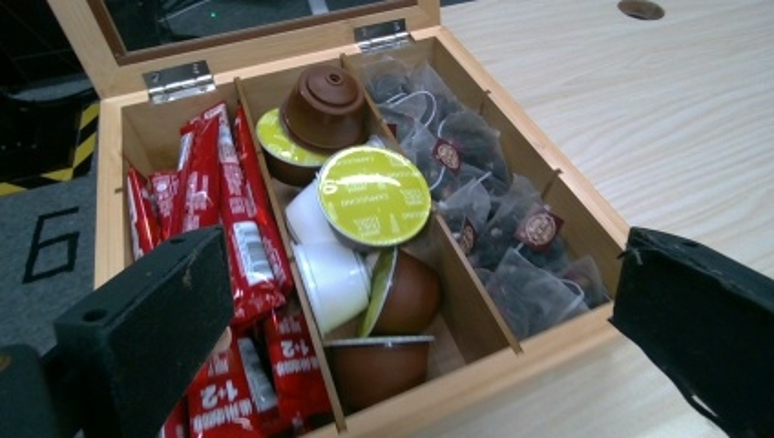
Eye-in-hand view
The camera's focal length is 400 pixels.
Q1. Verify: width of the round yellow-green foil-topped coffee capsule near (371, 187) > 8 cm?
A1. No

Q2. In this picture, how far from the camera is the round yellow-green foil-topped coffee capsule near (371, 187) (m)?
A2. 0.184 m

